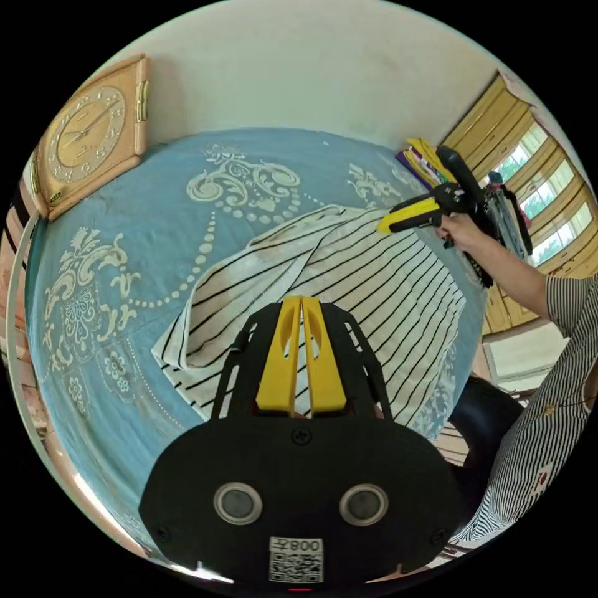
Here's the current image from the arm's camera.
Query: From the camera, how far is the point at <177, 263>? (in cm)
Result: 22
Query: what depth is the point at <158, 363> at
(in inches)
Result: 7
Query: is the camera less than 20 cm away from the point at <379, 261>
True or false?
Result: False
